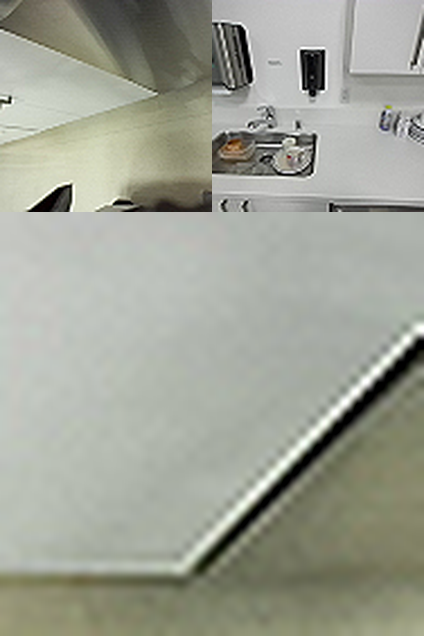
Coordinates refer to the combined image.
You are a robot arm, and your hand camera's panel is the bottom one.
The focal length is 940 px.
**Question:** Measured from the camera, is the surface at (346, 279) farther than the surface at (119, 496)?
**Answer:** Nope

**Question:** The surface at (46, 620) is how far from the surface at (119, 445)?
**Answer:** 12.1 inches

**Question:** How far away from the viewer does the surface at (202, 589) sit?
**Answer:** 40.8 inches

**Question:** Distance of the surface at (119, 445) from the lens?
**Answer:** 28.2 inches

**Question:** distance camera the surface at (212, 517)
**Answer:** 32.5 inches

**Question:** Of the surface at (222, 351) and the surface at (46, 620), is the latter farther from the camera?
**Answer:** Yep

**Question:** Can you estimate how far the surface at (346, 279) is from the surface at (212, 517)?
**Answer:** 12.5 inches

